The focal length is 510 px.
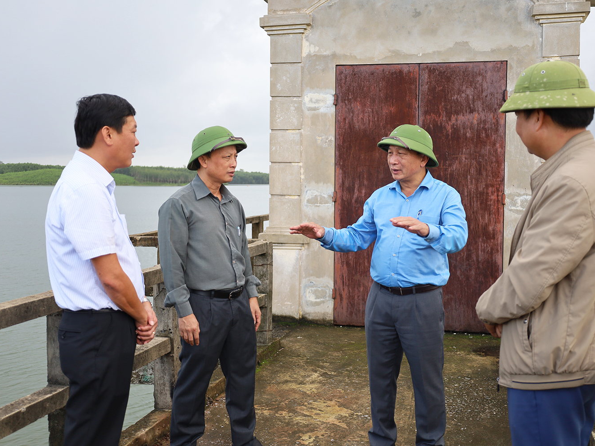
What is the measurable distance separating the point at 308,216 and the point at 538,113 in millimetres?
4276

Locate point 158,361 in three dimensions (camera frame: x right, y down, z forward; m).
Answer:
(-0.94, 0.93, 3.44)

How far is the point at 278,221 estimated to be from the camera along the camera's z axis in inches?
236

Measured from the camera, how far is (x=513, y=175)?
5.38m

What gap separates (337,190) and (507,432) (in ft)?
10.5

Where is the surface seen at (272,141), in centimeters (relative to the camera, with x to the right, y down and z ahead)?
(-29, -96, 597)

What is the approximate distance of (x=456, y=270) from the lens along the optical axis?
555cm

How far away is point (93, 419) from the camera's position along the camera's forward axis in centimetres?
212

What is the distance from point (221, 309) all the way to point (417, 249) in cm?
114

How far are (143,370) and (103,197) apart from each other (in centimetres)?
214

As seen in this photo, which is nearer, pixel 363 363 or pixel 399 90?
pixel 363 363

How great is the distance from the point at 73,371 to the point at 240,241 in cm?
124

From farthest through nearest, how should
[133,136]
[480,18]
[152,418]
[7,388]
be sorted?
[7,388]
[480,18]
[152,418]
[133,136]

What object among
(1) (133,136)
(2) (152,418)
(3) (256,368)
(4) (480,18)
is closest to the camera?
(1) (133,136)

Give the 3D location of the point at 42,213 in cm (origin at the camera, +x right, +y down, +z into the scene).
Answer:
(-3332, -125, 6686)

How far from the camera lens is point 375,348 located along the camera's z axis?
2.88m

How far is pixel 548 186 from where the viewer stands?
1.59 metres

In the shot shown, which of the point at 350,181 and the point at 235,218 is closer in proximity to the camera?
the point at 235,218

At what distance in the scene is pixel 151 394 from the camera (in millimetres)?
8178

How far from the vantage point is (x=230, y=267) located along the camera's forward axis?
288 centimetres

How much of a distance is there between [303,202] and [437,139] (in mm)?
1663

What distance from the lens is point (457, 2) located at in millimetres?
5429
